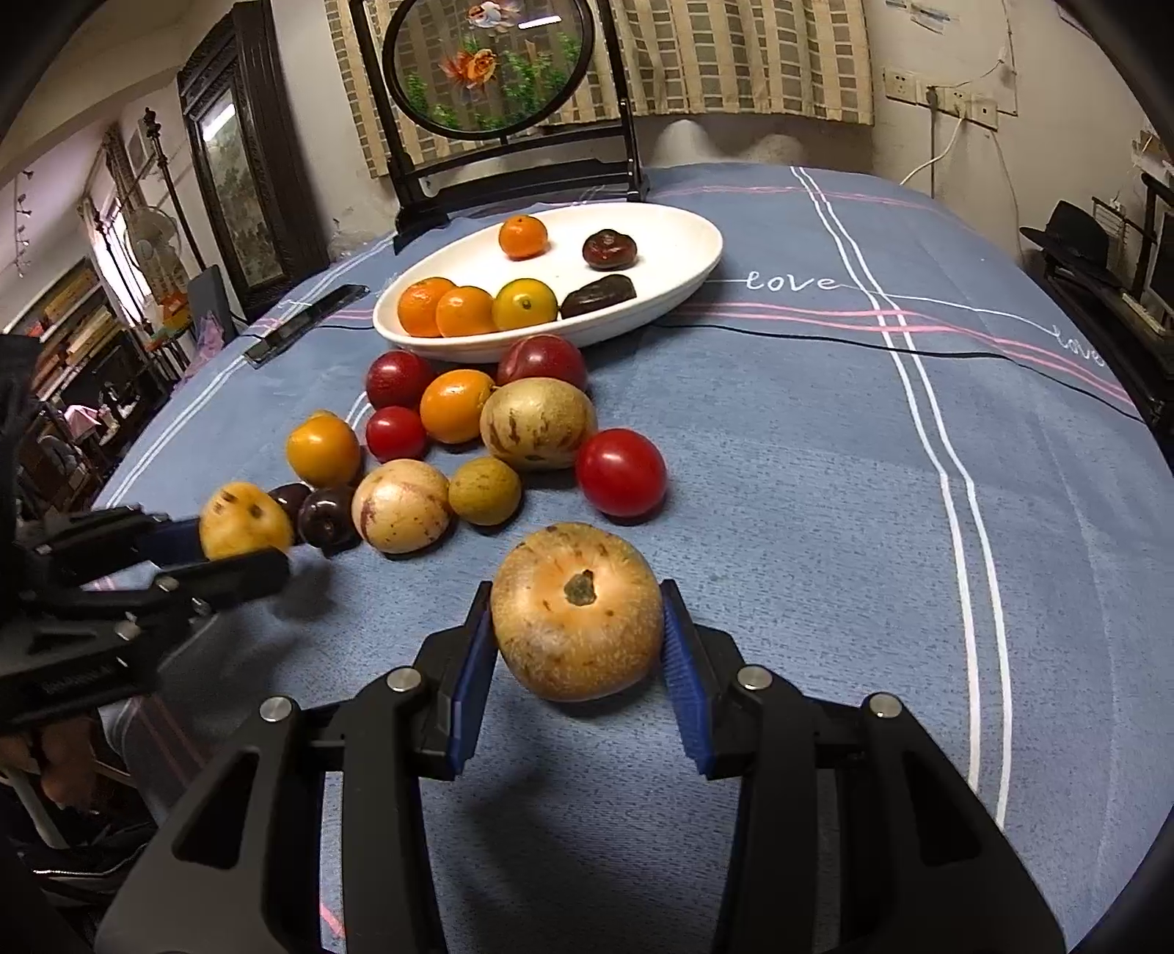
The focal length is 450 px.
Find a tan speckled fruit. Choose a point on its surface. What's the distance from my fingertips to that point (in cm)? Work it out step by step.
Where the fingertips would meet: at (585, 603), depth ≈ 12.9 cm
Tan speckled fruit: at (577, 594), depth ≈ 9.9 cm
Ahead = object depth - fingertip depth = 9.9 - 12.9 = -3.0 cm
Right of the fingertips ≈ -0.2 cm
Down from the fingertips ≈ -1.1 cm
Distance = √(ahead² + right² + down²) = √((-3.0)² + (-0.2)² + (-1.1)²) = 3.2 cm
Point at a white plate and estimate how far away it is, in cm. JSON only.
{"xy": [679, 243], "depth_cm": 30.6}
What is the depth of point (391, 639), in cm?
14.1
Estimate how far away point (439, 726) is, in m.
0.066
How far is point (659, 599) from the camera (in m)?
0.106
